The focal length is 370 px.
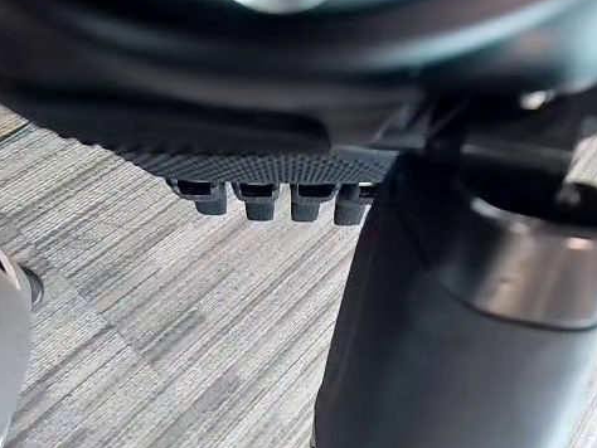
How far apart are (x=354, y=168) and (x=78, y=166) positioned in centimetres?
61.3

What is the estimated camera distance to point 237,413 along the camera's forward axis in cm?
59.7

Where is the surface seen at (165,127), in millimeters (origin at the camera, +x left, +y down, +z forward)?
(19, -13, 54)

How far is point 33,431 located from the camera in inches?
19.06

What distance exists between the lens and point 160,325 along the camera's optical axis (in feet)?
1.884

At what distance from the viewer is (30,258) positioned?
52.4 cm

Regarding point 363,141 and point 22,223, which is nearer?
point 363,141

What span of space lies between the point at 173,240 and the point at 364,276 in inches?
23.22

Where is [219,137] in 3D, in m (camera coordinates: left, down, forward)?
(0.011, -0.012, 0.055)

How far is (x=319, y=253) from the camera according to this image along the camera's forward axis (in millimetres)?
708

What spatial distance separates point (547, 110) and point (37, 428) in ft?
2.170

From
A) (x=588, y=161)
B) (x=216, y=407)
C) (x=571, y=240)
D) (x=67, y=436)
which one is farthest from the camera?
(x=588, y=161)

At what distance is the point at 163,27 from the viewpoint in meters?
0.041

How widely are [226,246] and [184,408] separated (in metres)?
0.272

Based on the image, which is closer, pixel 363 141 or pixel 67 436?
pixel 363 141

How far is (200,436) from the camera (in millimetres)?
568

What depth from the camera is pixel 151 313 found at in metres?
0.573

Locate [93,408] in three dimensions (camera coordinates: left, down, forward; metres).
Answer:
(0.300, 0.269, 0.518)

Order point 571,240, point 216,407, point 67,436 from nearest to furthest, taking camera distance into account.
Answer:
point 571,240 < point 67,436 < point 216,407

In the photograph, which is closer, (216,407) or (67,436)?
(67,436)

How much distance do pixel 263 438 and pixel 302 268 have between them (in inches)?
12.02

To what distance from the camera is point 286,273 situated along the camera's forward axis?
67.5 cm
